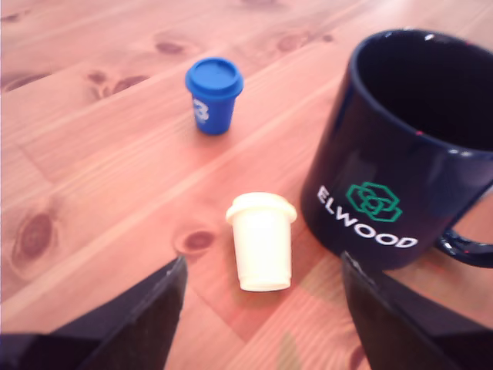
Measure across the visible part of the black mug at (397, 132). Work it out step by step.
Real span ~ 12.0 cm
Edge pixels: (397, 30), (397, 267)
Span in pixels = 267 - 30 = 237 px
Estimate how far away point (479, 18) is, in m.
0.399
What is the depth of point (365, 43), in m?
0.155
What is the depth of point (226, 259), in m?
0.188
